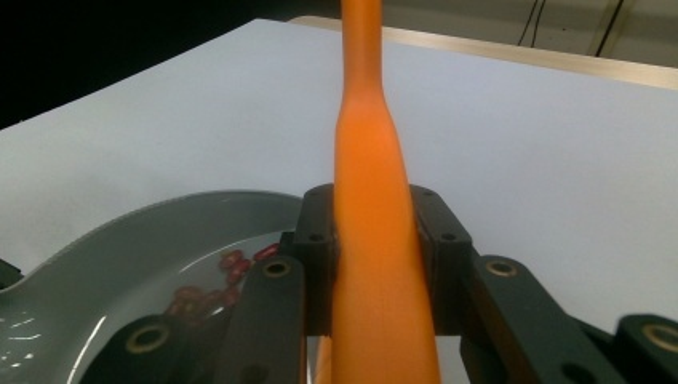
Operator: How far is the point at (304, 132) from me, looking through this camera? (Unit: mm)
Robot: 292 millimeters.
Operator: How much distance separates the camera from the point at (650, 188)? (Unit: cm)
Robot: 21.5 centimeters.
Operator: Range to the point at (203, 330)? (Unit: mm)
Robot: 63 millimeters.
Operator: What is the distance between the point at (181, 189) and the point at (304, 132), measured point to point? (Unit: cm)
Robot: 10.6 centimeters.
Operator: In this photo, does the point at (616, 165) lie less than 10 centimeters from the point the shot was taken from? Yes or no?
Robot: No.
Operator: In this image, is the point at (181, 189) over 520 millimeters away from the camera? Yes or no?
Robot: No.
